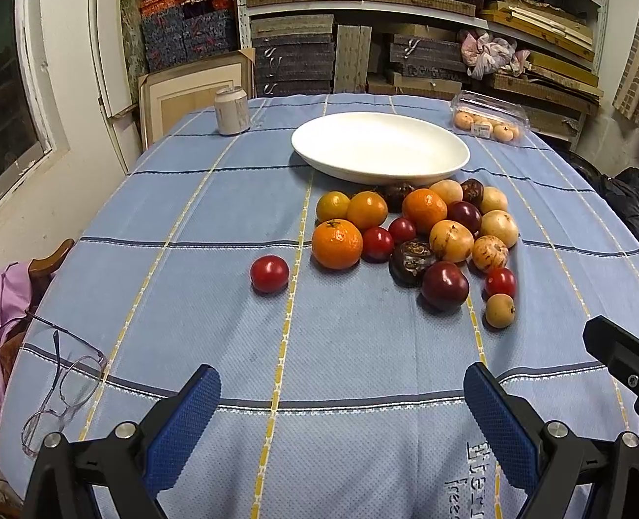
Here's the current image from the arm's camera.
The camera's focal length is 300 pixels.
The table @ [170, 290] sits 0.270 metres from the camera.
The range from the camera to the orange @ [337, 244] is 0.258 metres.
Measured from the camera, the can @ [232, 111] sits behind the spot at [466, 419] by 0.334 metres.
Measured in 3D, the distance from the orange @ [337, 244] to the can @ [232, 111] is 0.405 metres.
